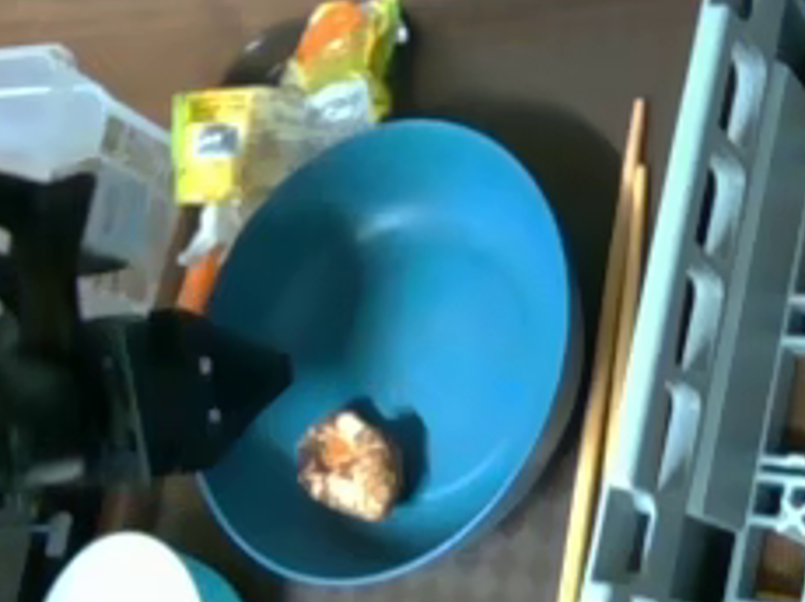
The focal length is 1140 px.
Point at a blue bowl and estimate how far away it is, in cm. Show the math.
Pixel: (393, 278)
Edges: (384, 578), (402, 124)
Size in pixels = √((402 − 384)² + (578 − 124)²) = 454 px
Real size ≈ 19.8 cm
Distance from the camera = focal length × real size ÷ size in pixels = 1140 × 19.8 ÷ 454 = 49.7 cm
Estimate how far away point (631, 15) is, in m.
0.500
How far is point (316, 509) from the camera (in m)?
0.521
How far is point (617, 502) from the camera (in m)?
0.351
